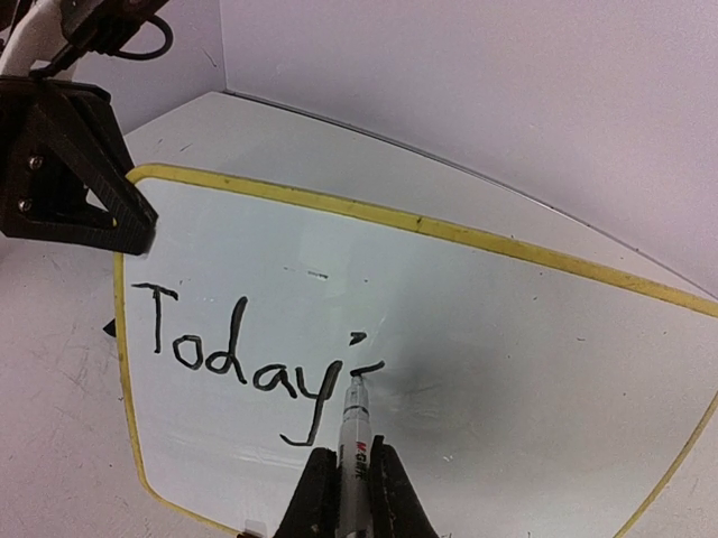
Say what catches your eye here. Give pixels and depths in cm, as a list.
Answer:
- board (505, 325): 13.0 cm
- white marker (355, 443): 9.8 cm

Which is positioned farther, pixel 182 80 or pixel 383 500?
pixel 182 80

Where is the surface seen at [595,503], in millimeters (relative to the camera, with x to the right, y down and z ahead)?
(126, 121, 147)

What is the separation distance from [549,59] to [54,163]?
0.526 metres

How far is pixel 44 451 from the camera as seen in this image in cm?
23.1

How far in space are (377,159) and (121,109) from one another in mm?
485

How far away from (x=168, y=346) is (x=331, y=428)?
0.081m

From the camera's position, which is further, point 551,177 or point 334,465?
point 551,177

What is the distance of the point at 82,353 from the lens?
0.302 m

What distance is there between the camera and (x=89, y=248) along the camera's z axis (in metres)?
0.396

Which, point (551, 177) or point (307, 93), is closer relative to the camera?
point (551, 177)

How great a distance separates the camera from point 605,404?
0.132 metres

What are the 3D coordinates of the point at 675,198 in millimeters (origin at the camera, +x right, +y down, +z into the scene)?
(451, -99, 399)

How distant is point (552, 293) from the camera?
0.123 metres

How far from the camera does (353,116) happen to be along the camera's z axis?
0.652 metres

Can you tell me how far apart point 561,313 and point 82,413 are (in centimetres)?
35.3

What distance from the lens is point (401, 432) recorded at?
150 mm

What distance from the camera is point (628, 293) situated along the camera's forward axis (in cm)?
11.8
